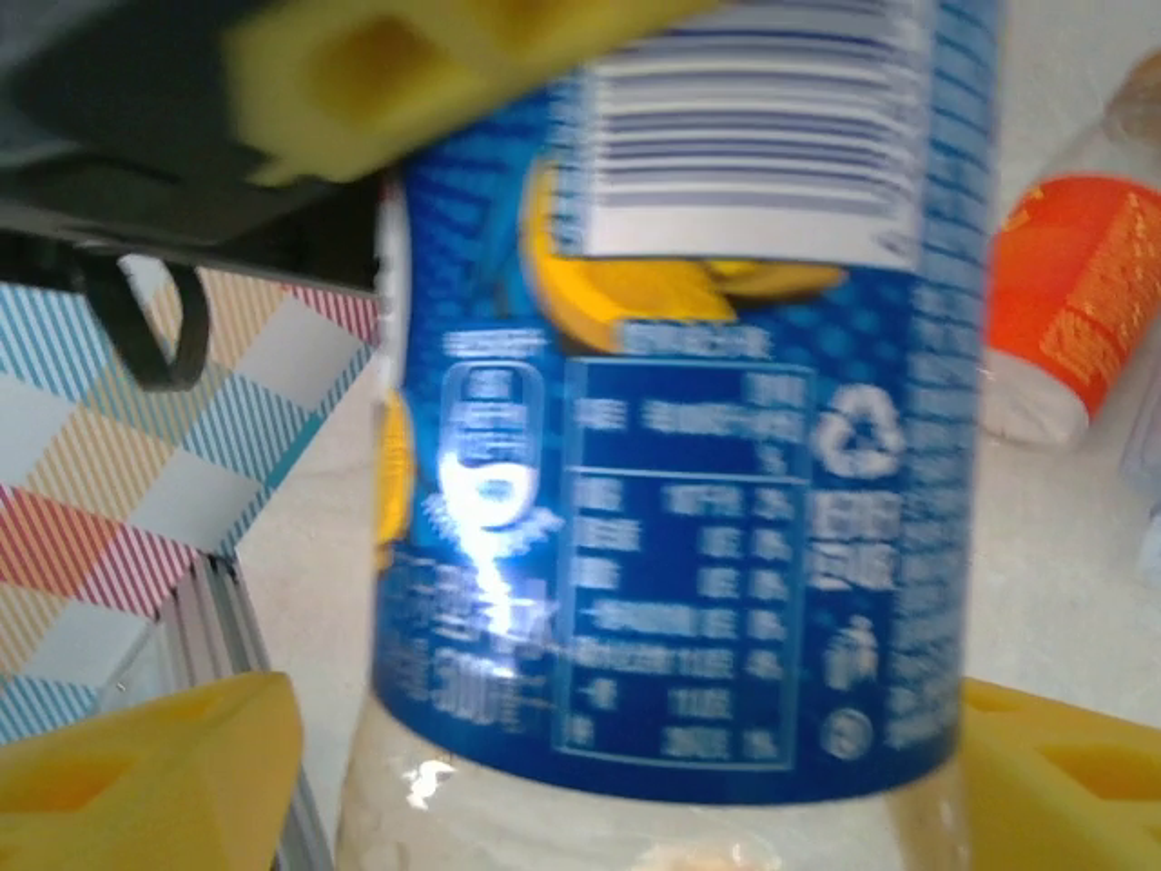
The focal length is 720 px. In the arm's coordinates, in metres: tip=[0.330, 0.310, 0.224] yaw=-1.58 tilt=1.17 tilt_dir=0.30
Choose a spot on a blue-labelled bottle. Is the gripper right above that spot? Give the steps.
Blue-labelled bottle: pixel (690, 456)
Spot straight below the gripper: (583, 706)
Error right in the picture ≈ 0.038 m
Error up in the picture ≈ 0.003 m
Picture right, in the arm's axes = (cos(yaw), sin(yaw)) = (cos(-1.58), sin(-1.58)) = (-0.009, -1.000)
Picture up, in the arm's axes = (-sin(yaw), cos(yaw)) = (1.000, -0.009)
Move = error right · picture right + error up · picture up = 0.038 · (-0.009, -1.000) + 0.003 · (1.000, -0.009) = (0.003, -0.038) m
Target = tip + move = (0.330, 0.310) + (0.003, -0.038) = (0.333, 0.272) m
Length of the move = √(0.003² + (-0.038)²) = 0.038 m
Lined up (within 0.02 m)? 0.038 ≥ 0.02, so no
